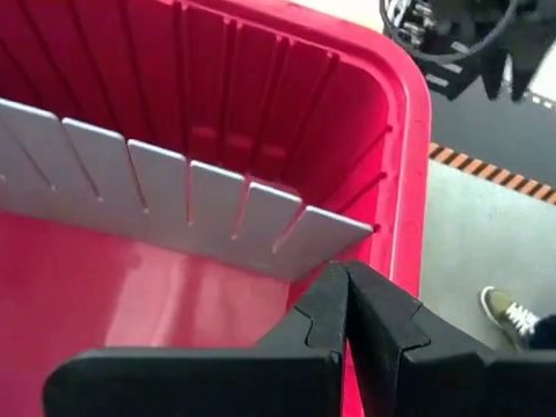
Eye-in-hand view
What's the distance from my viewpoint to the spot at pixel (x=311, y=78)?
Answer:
24.7 centimetres
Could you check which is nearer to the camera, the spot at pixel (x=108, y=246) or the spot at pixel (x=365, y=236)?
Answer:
the spot at pixel (x=365, y=236)
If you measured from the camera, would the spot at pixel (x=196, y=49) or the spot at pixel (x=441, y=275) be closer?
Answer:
the spot at pixel (x=196, y=49)
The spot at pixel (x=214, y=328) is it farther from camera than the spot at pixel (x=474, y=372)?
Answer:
yes
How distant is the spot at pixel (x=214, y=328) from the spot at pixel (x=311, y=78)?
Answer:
21.9 centimetres
